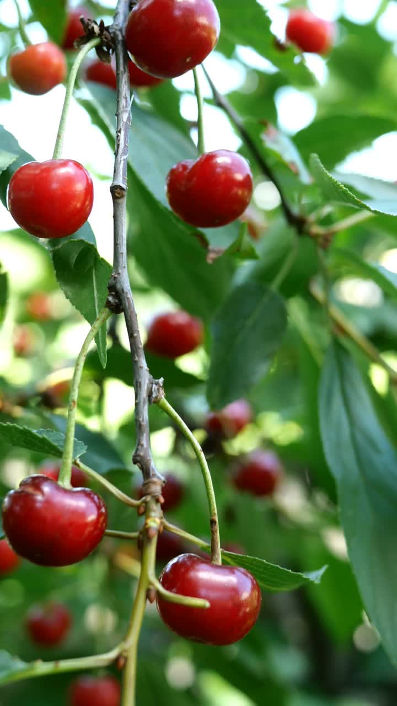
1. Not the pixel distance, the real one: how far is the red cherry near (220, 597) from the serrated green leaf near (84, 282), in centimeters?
It comes to 7.0 centimeters.
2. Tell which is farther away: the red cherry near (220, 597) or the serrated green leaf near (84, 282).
The serrated green leaf lies farther out.
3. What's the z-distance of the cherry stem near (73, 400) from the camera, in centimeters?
I'd say 18.9 centimeters.
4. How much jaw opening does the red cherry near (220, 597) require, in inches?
Something like 0.7 inches.
